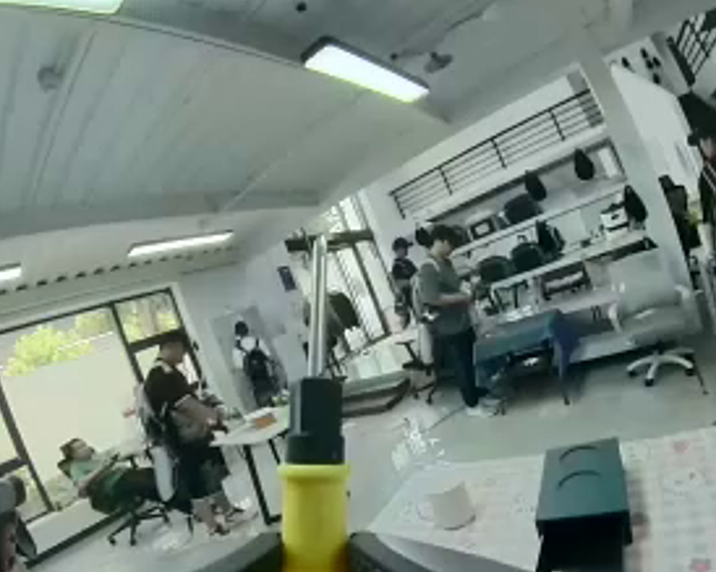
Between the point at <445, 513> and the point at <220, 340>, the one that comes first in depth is the point at <445, 513>.
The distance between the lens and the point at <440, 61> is 2.40 m.
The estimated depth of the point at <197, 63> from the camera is 2.06 m.
